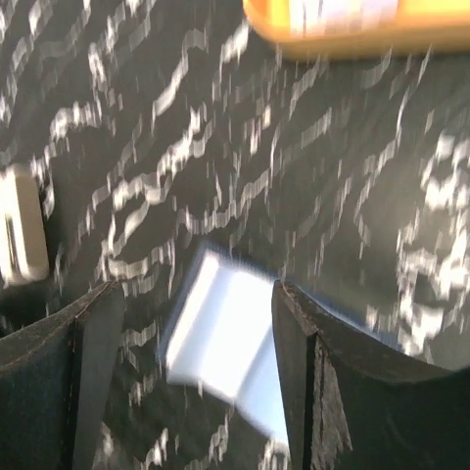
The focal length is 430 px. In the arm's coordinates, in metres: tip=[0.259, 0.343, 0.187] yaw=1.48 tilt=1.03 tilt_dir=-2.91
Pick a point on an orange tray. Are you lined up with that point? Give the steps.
Orange tray: at (434, 24)
Spot straight below the gripper: (314, 280)
Error right in the image: about 0.082 m
Error up in the image: about 0.146 m
Image right, in the arm's axes = (cos(yaw), sin(yaw)) = (cos(1.48), sin(1.48)) = (0.091, 0.996)
Image up, in the arm's axes = (-sin(yaw), cos(yaw)) = (-0.996, 0.091)
Move = error right * image right + error up * image up = 0.082 * (0.091, 0.996) + 0.146 * (-0.996, 0.091) = (-0.138, 0.095) m
New position = tip + move = (0.259, 0.343) + (-0.138, 0.095) = (0.121, 0.438) m
Distance to move = sqrt((-0.138)^2 + 0.095^2) = 0.168 m
Lined up (within 0.02 m)? 0.168 >= 0.02, so no
